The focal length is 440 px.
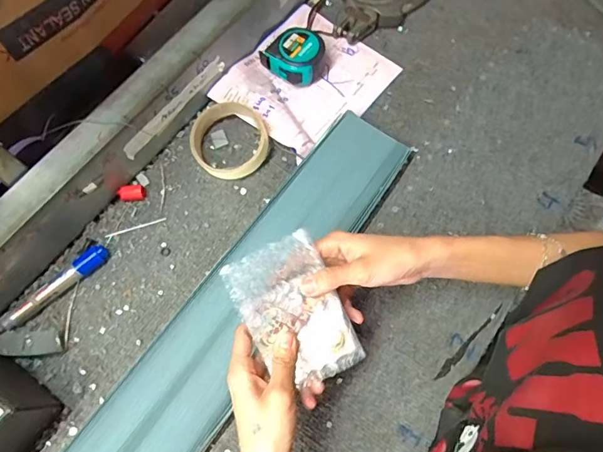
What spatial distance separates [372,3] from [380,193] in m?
0.258

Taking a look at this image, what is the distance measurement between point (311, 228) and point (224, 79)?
0.214 metres

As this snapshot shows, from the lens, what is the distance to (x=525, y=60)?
55.6cm

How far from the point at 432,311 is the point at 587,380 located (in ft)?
0.764

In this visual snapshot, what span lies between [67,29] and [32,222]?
19.2 cm

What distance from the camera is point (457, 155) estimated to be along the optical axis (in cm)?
51.4

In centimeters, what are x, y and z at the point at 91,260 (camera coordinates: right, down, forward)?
(-21.7, 3.6, 45.2)

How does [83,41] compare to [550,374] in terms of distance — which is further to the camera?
[83,41]

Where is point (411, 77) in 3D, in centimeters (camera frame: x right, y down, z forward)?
(13.9, -18.7, 55.2)

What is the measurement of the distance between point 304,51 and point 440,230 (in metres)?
0.260

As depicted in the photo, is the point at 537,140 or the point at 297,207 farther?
the point at 537,140

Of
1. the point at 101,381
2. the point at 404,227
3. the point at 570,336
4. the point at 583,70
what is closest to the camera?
the point at 570,336

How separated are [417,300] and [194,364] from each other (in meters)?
0.233

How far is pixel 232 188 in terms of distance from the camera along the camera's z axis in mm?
502

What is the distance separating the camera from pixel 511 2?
59.2 centimetres

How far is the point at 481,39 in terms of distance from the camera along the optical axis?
0.574 m

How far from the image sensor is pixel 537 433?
0.771ft

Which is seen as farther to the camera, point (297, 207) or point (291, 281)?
point (297, 207)

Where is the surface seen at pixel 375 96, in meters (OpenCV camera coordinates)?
(0.093, -0.161, 0.547)

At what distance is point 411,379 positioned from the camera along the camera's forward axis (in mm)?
430

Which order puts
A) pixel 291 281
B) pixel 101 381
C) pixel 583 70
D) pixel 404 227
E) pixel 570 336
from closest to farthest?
pixel 570 336
pixel 291 281
pixel 101 381
pixel 404 227
pixel 583 70

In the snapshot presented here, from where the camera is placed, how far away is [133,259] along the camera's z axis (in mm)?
470

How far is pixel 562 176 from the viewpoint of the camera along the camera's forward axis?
0.504 m
